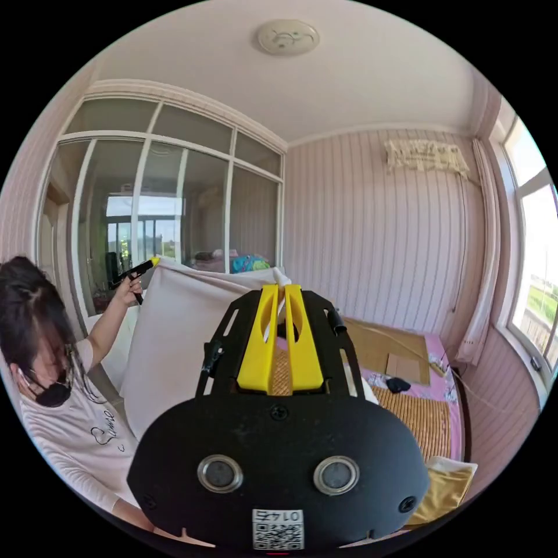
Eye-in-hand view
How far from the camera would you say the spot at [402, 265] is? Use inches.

In this image, the depth of the spot at [402, 265] is roughly 61.6 inches.

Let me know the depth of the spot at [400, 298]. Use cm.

From the viewpoint of this photo, the spot at [400, 298] is 162.2 centimetres away.

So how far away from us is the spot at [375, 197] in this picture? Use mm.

Looking through the camera, the spot at [375, 197] is about 1604 millimetres away.

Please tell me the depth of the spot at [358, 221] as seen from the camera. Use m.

The spot at [358, 221] is at a depth of 1.791 metres.

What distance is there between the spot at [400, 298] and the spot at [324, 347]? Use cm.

In the real scene, the spot at [400, 298] and the spot at [324, 347] are separated by 210.4 centimetres, point to point.

